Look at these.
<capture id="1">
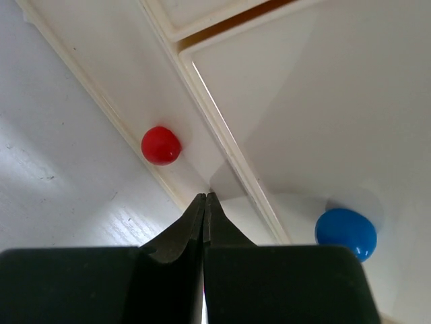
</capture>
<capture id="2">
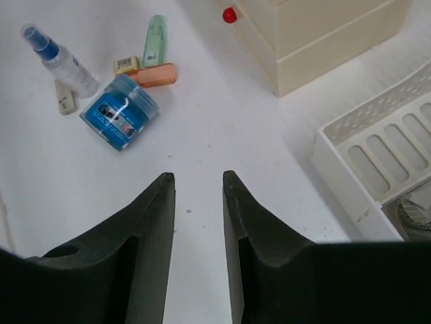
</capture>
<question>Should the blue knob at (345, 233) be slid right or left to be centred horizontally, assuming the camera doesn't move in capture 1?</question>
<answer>left</answer>
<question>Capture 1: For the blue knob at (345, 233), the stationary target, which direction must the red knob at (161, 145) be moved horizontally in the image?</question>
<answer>right</answer>
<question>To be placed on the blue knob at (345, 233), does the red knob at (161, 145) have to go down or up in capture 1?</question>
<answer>down</answer>
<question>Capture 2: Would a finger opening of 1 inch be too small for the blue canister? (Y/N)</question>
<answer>Y</answer>
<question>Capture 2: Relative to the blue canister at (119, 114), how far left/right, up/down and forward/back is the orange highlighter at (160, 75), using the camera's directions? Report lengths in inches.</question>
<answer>right by 1.4 inches, up by 2.1 inches, forward by 2.6 inches</answer>
